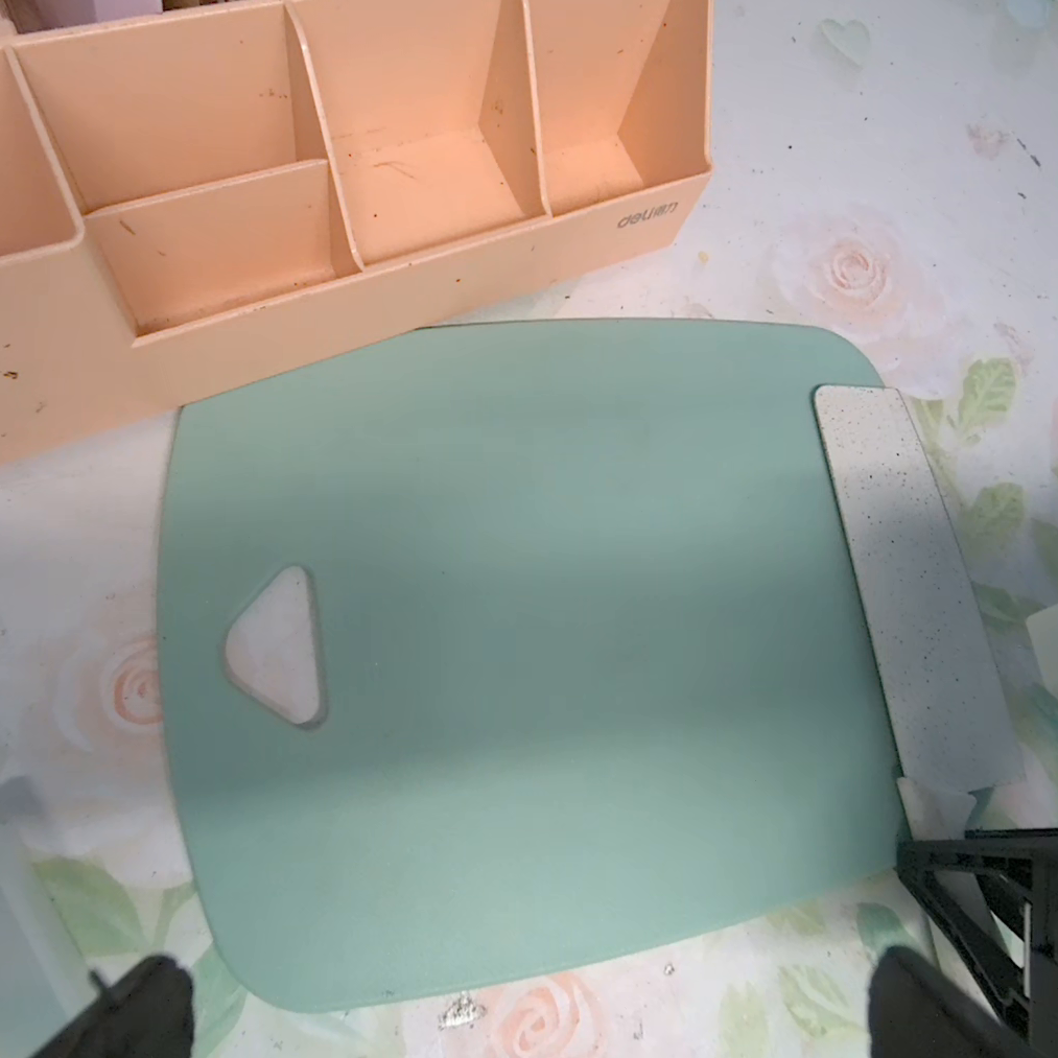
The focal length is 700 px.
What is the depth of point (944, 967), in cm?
28.8
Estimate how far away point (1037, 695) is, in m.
0.332
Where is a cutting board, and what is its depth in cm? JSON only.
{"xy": [587, 766], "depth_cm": 27.5}
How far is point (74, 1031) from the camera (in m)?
0.076
